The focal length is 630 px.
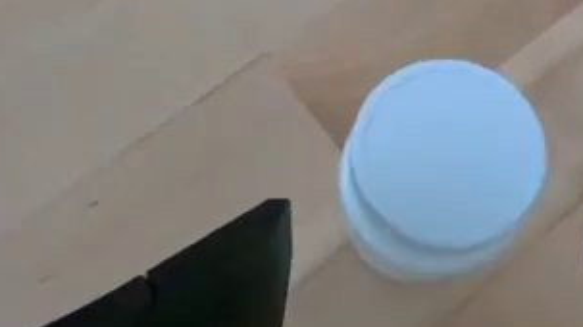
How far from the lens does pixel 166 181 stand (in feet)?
0.612

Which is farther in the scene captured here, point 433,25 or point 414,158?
point 433,25

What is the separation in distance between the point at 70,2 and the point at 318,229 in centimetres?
10.7

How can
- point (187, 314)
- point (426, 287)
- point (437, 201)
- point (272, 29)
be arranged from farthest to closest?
point (272, 29)
point (426, 287)
point (437, 201)
point (187, 314)

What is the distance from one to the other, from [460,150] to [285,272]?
0.130 feet

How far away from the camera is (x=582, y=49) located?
18.8cm

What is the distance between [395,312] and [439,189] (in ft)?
0.227

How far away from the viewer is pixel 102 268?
182 mm

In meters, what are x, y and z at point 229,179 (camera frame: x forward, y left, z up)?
(0.185, 0.017, -0.004)

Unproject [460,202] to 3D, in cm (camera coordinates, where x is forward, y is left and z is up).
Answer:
(11.3, -3.1, -0.7)

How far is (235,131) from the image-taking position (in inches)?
7.44

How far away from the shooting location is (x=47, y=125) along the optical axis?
0.193 m

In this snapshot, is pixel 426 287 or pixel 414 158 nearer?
pixel 414 158

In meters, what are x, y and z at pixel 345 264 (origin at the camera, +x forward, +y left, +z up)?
(0.177, -0.016, -0.028)

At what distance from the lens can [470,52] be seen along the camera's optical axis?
19.0 centimetres

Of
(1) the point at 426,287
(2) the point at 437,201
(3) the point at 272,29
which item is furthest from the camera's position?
(3) the point at 272,29

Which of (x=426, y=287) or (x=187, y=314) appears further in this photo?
(x=426, y=287)

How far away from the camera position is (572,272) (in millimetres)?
172

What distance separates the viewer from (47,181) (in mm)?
189

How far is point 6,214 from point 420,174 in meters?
0.127

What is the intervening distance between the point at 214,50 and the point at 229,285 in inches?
5.05

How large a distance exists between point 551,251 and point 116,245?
12.3 centimetres

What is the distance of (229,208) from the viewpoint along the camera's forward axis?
0.183 meters
